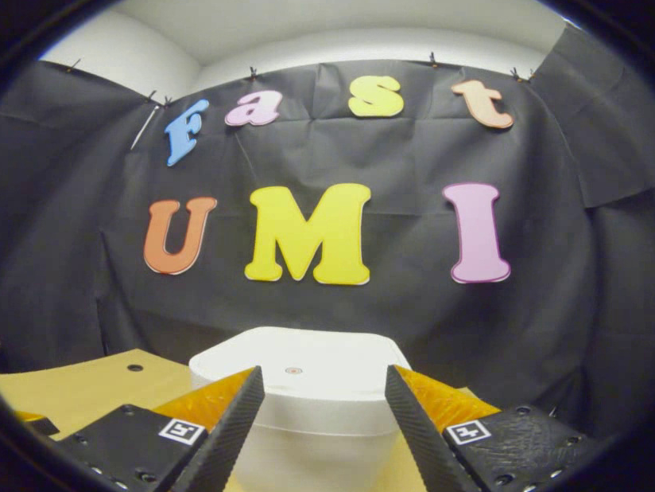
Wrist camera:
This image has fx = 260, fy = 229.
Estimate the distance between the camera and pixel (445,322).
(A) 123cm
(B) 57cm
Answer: (B) 57cm
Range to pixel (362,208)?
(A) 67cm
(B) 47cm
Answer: (A) 67cm
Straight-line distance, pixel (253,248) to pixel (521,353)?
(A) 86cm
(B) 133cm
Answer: (A) 86cm
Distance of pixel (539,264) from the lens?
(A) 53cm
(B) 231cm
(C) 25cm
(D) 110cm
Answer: (A) 53cm
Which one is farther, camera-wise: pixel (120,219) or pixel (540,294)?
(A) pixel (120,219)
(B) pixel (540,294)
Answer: (A) pixel (120,219)
